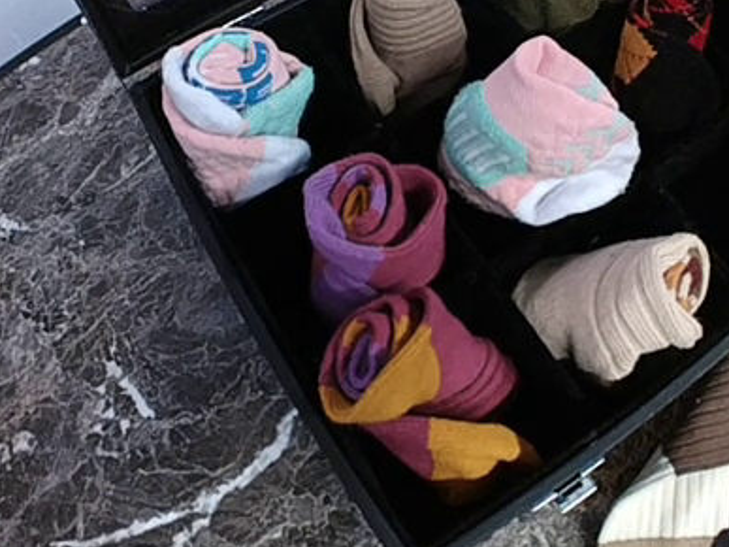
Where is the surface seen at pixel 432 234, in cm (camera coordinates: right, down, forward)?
(2.5, -1.4, 23.5)

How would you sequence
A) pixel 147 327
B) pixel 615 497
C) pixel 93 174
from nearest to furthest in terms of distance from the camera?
pixel 615 497
pixel 147 327
pixel 93 174

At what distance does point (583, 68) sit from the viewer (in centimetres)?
22.7

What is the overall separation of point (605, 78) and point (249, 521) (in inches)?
10.88

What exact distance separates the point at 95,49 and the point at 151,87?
5.97 inches

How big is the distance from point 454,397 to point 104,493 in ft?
0.60

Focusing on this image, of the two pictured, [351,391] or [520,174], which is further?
[520,174]

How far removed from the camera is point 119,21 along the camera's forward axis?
25.6 centimetres

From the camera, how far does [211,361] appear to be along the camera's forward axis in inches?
12.30

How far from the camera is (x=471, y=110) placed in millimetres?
241

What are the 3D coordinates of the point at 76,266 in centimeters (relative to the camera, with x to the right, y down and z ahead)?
(-16.1, -0.2, 33.7)

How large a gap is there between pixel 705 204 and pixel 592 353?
0.12 meters

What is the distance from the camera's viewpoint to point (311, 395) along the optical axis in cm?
22.5

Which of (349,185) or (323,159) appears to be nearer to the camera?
(349,185)

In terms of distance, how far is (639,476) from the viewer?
0.25 meters

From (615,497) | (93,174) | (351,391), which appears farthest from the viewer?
(93,174)

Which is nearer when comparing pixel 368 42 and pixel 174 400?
pixel 368 42

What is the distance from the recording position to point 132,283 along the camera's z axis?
330 mm

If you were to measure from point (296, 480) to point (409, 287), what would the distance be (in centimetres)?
11.0

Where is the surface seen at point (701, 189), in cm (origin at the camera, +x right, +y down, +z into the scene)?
(16.8, -4.1, 29.1)

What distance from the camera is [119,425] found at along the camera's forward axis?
1.004 ft

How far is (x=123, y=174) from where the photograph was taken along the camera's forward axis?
353 millimetres

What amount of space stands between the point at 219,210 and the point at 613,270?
0.17 m
